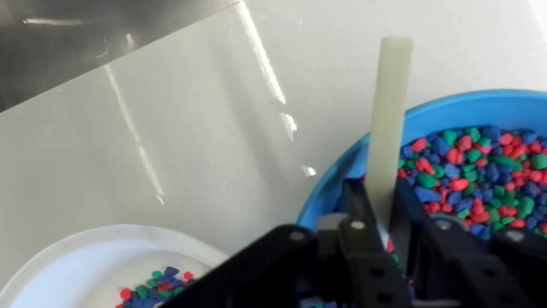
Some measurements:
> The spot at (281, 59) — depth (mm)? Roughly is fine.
238 mm
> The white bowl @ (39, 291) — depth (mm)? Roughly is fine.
210 mm
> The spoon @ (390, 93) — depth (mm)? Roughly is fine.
147 mm
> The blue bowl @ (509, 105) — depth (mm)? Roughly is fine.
168 mm
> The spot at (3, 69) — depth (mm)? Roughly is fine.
447 mm
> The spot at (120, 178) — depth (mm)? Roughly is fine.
252 mm
